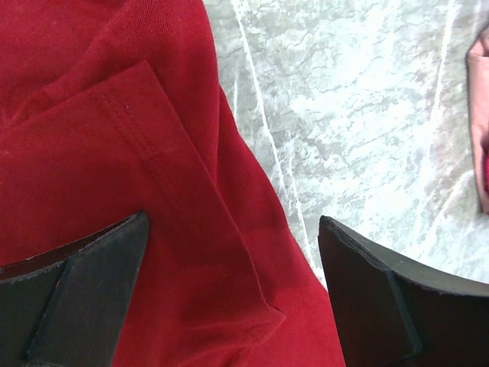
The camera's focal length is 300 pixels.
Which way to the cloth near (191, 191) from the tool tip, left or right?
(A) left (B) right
(A) left

